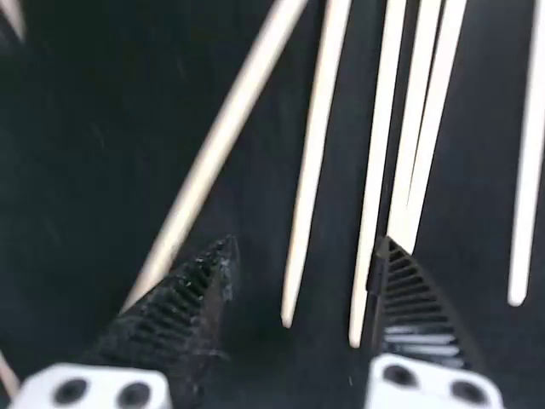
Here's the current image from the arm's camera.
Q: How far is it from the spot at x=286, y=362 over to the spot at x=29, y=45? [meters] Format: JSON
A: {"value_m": 0.150}
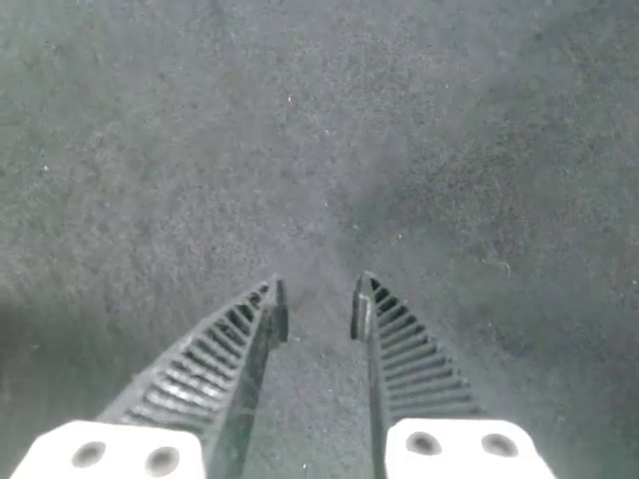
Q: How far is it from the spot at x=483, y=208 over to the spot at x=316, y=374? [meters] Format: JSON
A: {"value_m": 0.087}
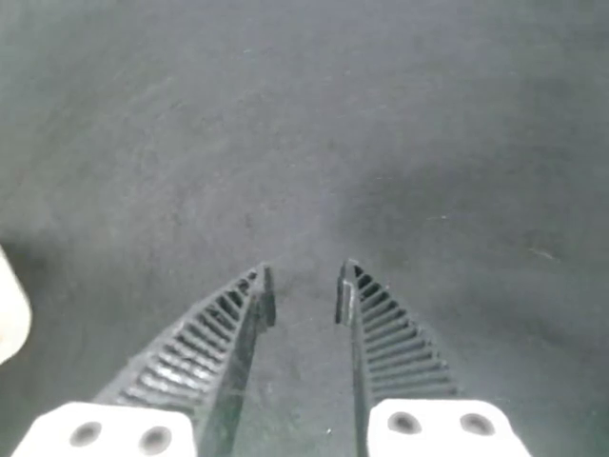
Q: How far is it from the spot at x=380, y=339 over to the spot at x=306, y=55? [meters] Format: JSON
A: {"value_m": 0.128}
